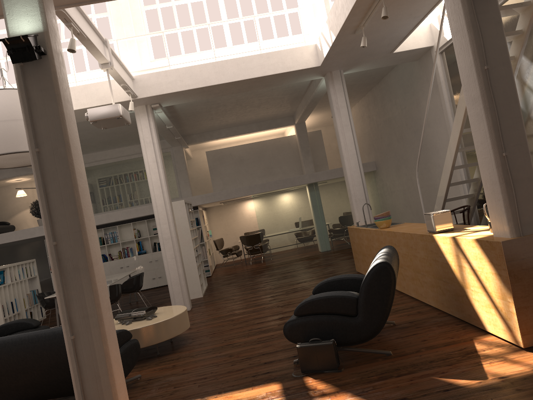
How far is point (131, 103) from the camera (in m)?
9.785
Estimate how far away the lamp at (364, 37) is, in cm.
858.9
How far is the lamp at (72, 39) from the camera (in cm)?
630.6
